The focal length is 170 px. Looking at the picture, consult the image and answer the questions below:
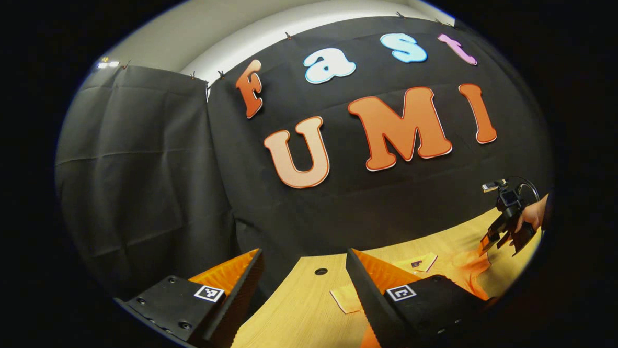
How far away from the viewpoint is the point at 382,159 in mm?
592

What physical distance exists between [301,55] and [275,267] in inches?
50.83

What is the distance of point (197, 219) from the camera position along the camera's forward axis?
656 millimetres

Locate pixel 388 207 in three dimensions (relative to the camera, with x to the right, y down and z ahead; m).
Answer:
(0.324, 0.151, 0.610)

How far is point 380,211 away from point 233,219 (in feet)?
2.529

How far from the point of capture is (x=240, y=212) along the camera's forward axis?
0.837 metres

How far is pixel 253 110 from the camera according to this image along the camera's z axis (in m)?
0.796

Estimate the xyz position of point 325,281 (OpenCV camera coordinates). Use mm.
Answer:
(64, 434, 478)

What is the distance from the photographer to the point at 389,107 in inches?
22.00

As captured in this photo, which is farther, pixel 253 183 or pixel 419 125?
pixel 253 183

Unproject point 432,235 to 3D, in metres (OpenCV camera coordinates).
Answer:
(0.569, 0.310, 0.559)

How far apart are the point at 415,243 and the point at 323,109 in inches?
30.20

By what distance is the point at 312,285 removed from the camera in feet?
1.522

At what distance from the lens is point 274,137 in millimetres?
741

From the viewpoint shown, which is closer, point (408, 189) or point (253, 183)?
point (408, 189)

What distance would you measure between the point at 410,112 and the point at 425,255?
24.86 inches

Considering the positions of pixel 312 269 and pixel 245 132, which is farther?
pixel 245 132

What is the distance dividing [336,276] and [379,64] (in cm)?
101.2

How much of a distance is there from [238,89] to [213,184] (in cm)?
65.4

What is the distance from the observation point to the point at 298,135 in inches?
27.83

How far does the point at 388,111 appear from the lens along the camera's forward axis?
1.841 feet
